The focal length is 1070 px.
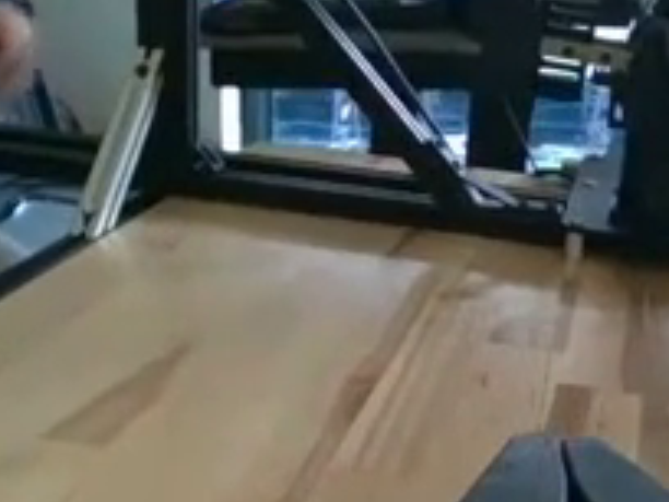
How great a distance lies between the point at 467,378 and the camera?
545mm

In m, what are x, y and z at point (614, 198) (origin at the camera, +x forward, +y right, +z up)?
(0.782, 0.212, 0.039)

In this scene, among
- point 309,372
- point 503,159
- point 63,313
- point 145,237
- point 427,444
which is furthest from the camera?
point 503,159

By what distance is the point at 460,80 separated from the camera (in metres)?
1.249

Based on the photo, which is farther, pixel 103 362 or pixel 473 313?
pixel 473 313

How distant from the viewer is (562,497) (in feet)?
0.282

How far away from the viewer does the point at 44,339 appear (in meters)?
0.581

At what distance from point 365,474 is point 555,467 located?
14.64 inches

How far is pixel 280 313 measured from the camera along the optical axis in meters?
0.623

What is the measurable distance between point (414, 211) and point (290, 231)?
0.093m

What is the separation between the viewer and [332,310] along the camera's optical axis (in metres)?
0.630

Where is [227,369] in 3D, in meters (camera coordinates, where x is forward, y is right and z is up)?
(0.551, -0.052, -0.061)

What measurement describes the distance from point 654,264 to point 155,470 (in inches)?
15.90

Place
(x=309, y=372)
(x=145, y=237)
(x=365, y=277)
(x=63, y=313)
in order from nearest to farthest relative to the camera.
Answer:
(x=309, y=372) → (x=63, y=313) → (x=365, y=277) → (x=145, y=237)

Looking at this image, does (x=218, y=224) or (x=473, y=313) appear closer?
(x=473, y=313)

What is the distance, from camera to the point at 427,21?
1246 mm

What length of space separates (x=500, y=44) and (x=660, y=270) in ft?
1.949

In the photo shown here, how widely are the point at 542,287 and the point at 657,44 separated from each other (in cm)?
18.9

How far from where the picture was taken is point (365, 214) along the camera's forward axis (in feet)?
2.596

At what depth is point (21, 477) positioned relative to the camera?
17.78 inches

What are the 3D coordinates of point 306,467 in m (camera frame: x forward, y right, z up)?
(0.462, -0.011, -0.094)

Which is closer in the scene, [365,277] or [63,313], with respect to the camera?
[63,313]

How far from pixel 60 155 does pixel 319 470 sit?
0.479 m
